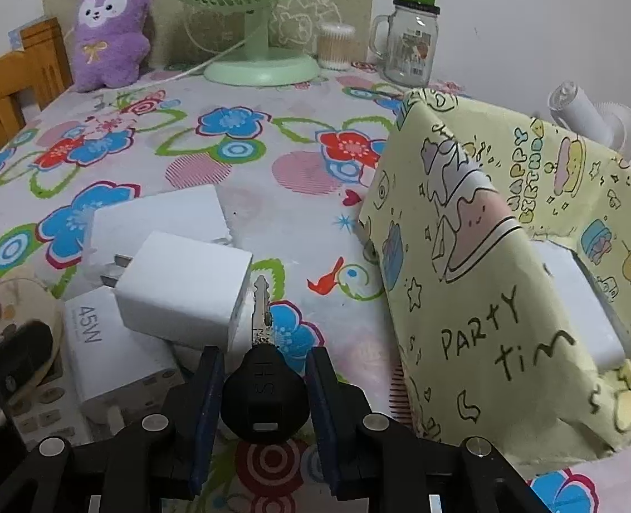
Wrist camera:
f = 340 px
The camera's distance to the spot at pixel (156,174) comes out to 25.2 cm.
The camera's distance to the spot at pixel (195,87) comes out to 41.0 cm.
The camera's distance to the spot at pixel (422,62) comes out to 44.4 cm.
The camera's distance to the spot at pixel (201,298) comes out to 11.8 cm.
